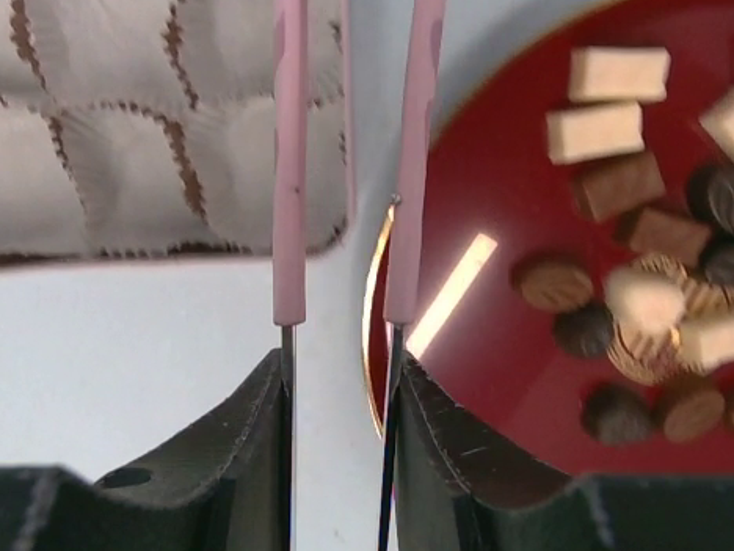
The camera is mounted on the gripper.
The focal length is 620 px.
* **camera range to the red plate at 465,207:** 11.1 inches.
* **d(the square tin at 151,259, the white paper cups at 119,2):** 4.2 inches.
* **nearer item, pixel 322,346 vs the white paper cups at 119,2:** The white paper cups at 119,2.
